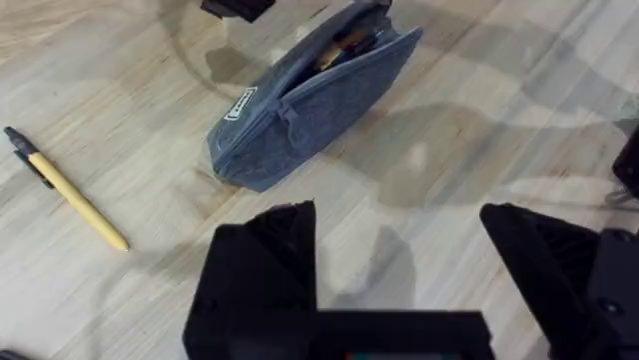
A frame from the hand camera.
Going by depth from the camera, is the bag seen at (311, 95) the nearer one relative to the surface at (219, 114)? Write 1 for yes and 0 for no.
1
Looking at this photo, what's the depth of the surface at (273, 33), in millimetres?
about 395mm
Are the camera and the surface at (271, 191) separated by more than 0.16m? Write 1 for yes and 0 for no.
1
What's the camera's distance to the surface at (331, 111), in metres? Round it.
about 0.33m
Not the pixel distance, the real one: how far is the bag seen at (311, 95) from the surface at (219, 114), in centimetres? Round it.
about 11cm
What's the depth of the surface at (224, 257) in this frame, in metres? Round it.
about 0.14m
